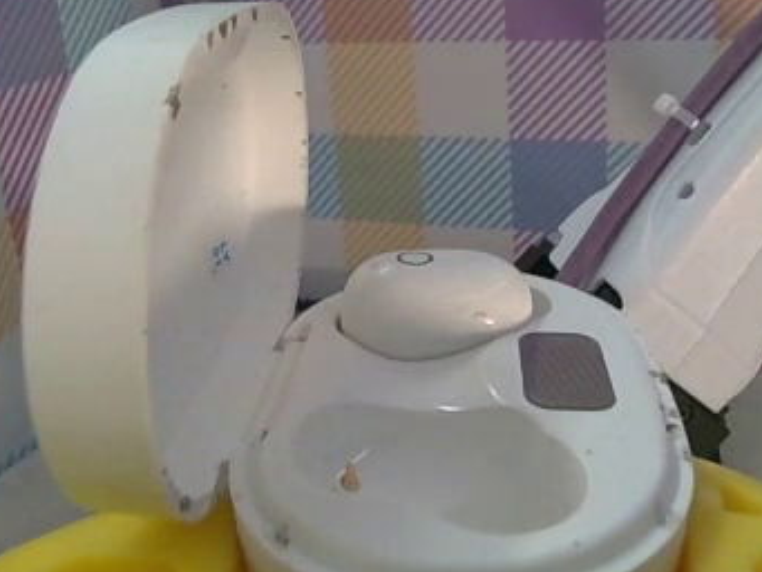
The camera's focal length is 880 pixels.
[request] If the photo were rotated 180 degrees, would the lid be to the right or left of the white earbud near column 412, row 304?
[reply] Right
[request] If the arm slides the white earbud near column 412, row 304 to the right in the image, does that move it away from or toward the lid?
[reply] Away from
